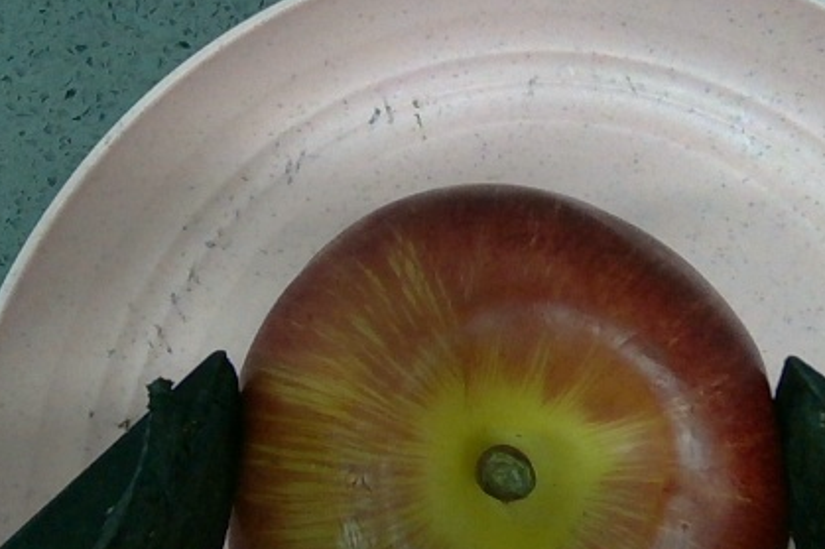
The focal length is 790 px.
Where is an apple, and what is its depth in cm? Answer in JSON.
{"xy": [512, 496], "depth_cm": 8.6}
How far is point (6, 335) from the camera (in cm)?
14.1
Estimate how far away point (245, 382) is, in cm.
9.8
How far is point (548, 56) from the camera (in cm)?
17.7
